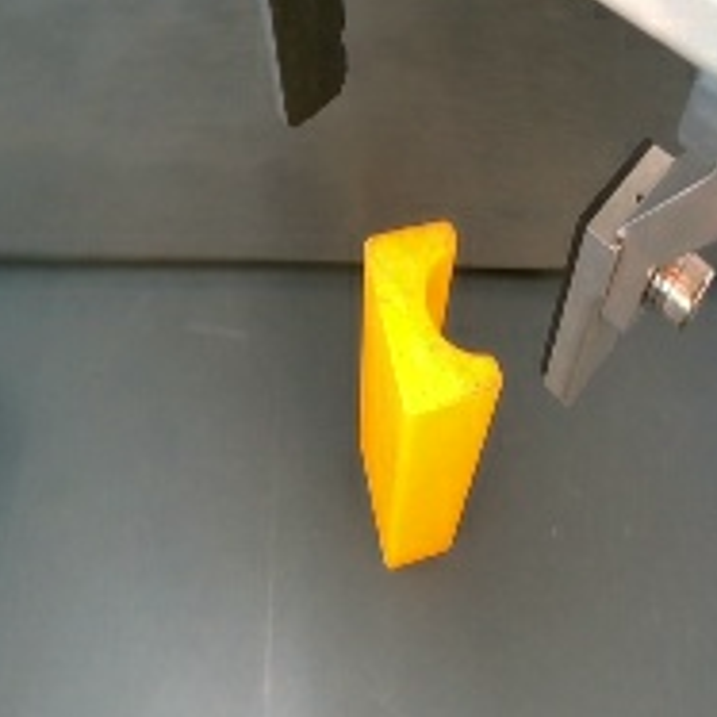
Please compare the surface at (x=93, y=665) and the surface at (x=285, y=300) and say which is nearer to the camera. Return JSON. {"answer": "surface at (x=93, y=665)"}
I'm trying to figure out if the surface at (x=404, y=427) or the surface at (x=247, y=339) is closer to the camera. Which? Return JSON. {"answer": "surface at (x=404, y=427)"}
Can you tell me whether the surface at (x=323, y=128) or the surface at (x=692, y=630) is closer to the camera? Return JSON. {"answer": "surface at (x=692, y=630)"}
